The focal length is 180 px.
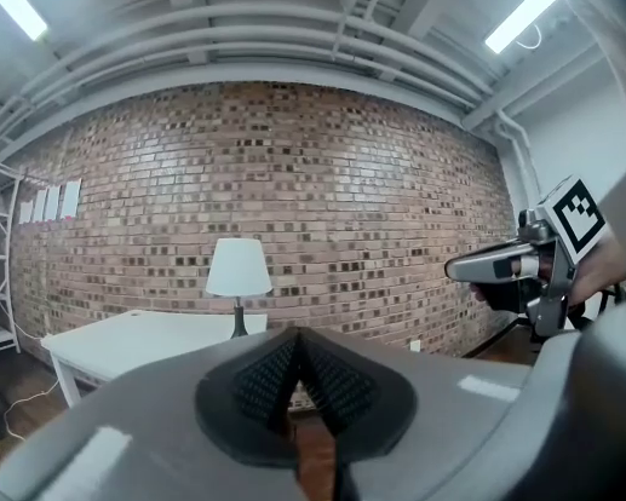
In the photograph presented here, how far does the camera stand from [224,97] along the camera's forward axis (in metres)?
0.946

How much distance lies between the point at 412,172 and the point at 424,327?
114.9 centimetres

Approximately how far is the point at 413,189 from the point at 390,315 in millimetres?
906

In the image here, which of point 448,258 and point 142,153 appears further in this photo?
point 448,258

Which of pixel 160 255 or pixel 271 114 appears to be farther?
pixel 271 114

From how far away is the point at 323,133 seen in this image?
1.095 m

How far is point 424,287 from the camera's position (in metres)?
1.208

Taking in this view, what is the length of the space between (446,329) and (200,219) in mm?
1900

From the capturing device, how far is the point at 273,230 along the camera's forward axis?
981 mm

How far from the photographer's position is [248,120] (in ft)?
3.212

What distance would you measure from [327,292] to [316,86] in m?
1.519

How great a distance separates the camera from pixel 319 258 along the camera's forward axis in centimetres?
103.5

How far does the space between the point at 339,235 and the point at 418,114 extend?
1488mm

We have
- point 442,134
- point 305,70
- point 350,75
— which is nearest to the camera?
point 305,70

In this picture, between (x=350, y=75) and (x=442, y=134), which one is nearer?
(x=350, y=75)

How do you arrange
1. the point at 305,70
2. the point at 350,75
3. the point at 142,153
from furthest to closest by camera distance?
the point at 350,75
the point at 305,70
the point at 142,153

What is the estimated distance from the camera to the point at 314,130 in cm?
108.1

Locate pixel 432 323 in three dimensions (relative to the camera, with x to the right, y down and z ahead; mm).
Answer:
(899, 554, 1218)

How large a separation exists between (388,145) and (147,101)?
6.245ft

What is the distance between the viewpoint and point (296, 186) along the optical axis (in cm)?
102.5

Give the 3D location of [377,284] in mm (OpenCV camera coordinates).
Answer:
(399, 216, 1115)

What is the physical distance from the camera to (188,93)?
2.885 ft

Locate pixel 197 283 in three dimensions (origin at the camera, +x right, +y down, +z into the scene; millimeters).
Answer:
(-615, 189, 871)
